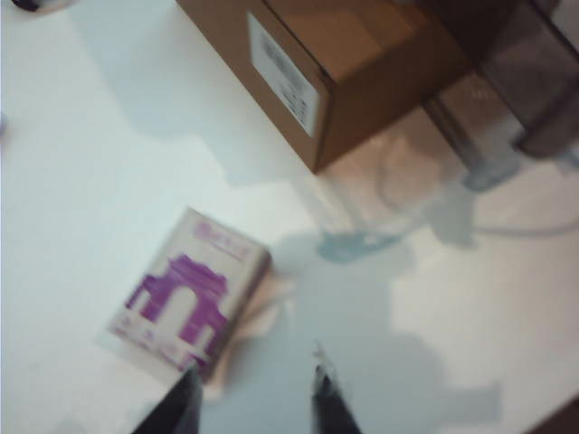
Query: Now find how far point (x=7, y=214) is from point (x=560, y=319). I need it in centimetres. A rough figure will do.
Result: ~33 cm.
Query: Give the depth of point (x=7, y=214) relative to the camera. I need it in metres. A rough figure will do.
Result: ~0.24 m.
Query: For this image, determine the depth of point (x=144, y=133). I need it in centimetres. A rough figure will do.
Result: ~27 cm.
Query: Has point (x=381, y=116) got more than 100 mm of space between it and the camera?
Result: Yes.
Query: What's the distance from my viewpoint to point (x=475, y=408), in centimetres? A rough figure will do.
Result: ~23 cm.
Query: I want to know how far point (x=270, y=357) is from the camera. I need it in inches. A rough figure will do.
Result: ~9 in.
